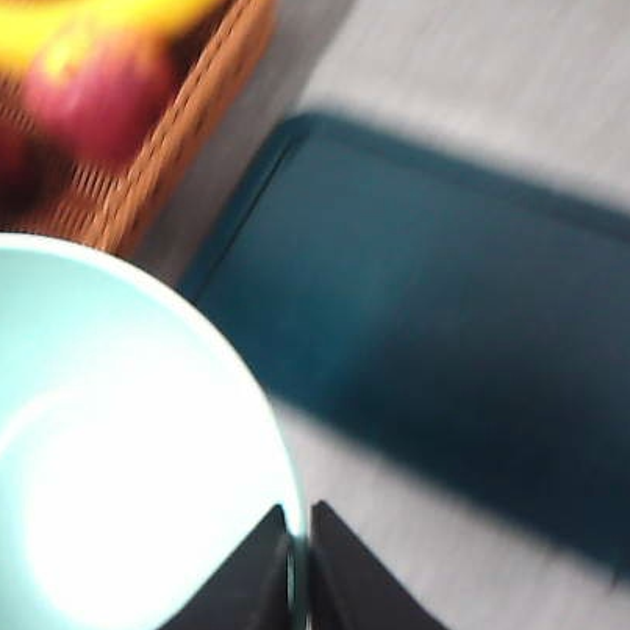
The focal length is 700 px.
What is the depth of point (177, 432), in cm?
16.7
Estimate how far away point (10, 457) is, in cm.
17.5
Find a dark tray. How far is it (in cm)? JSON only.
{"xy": [568, 358], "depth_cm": 31.5}
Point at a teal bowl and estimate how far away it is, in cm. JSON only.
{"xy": [32, 446], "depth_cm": 17.5}
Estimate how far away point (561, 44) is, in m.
0.367
